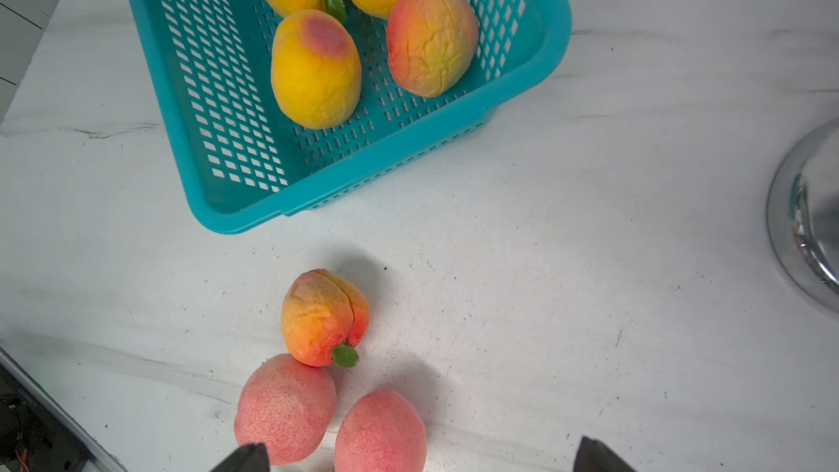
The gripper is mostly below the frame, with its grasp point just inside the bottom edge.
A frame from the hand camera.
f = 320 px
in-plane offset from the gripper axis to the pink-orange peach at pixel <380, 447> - Left by 28 mm / down by 113 mm
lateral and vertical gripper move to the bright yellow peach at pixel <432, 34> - Right by 8 mm / up by 130 mm
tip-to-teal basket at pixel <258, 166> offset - Left by 139 mm / up by 44 mm / forward by 224 mm
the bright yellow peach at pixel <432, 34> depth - 231 mm
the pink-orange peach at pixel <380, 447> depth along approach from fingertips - 91 mm
